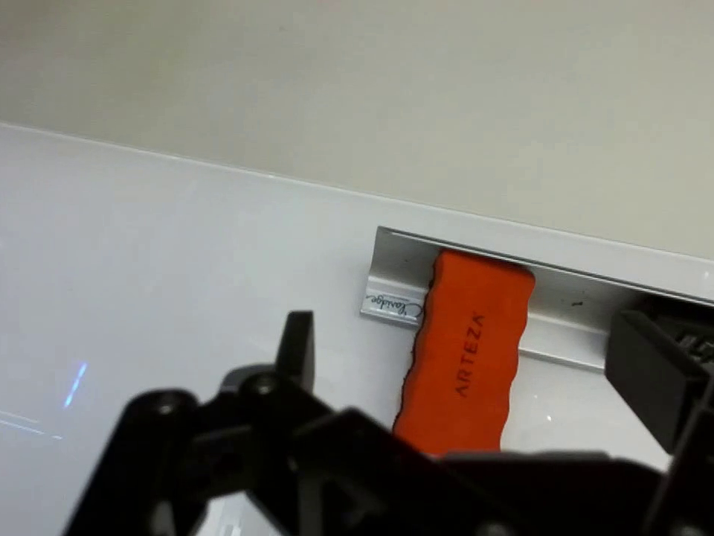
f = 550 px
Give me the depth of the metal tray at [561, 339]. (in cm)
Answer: 34.7 cm.
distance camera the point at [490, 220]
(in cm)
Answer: Roughly 39.7 cm.
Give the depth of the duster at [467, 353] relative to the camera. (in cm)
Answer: It's 29.5 cm away.
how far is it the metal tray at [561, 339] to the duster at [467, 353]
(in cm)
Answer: Approximately 8.8 cm.
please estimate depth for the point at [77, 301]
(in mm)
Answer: Around 356 mm.
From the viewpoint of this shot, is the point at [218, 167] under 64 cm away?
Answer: yes
